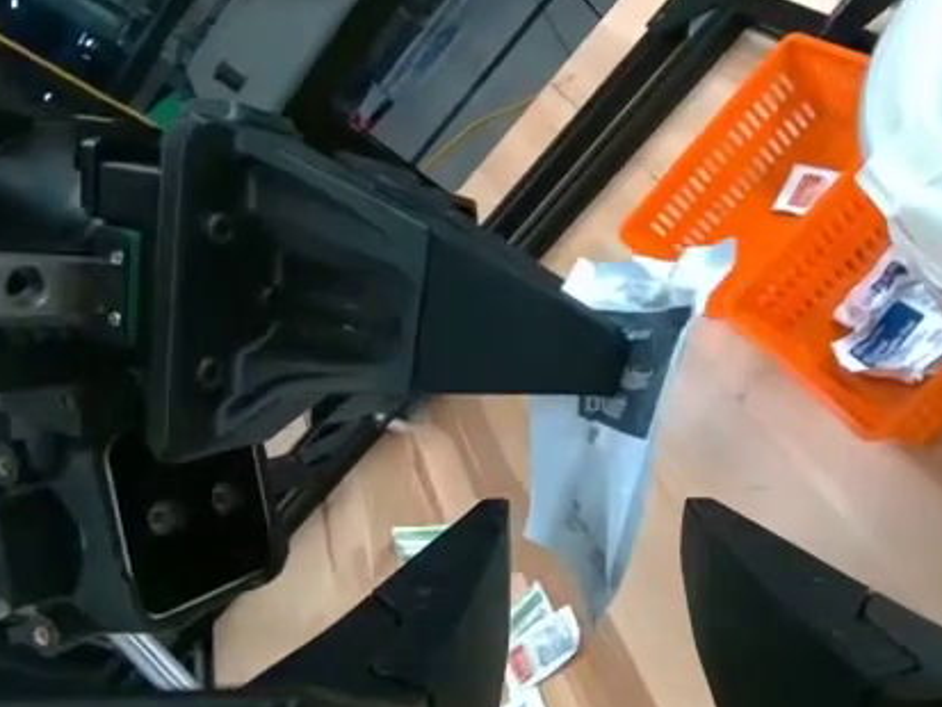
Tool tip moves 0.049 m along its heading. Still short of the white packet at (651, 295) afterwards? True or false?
False
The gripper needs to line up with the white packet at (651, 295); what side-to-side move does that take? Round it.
Right: 0.01 m
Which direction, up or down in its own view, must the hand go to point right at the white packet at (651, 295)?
Up
